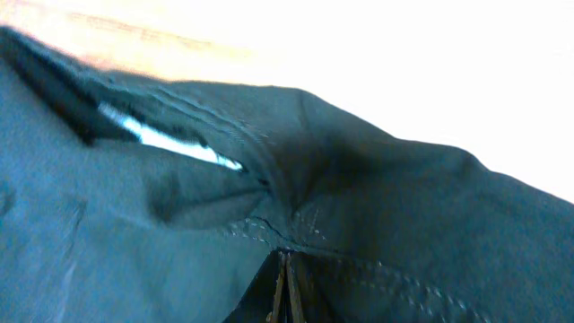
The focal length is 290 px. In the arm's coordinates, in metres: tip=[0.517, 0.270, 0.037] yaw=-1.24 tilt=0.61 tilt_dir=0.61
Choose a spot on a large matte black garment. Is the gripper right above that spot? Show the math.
Large matte black garment: pixel (144, 229)
Where the gripper would land: (300, 250)
Error right in the image ≈ -0.084 m
Error up in the image ≈ 0.008 m
Image right, in the arm's axes = (cos(yaw), sin(yaw)) = (cos(-1.24), sin(-1.24)) = (0.325, -0.946)
Image up, in the arm's axes = (-sin(yaw), cos(yaw)) = (0.946, 0.325)
Move = error right × image right + error up × image up = -0.084 × (0.325, -0.946) + 0.008 × (0.946, 0.325) = (-0.020, 0.082) m
New position = tip + move = (0.517, 0.270) + (-0.020, 0.082) = (0.497, 0.352) m
Length of the move = √((-0.020)² + 0.082²) = 0.084 m
Lined up (within 0.02 m)? 0.084 ≥ 0.02, so no
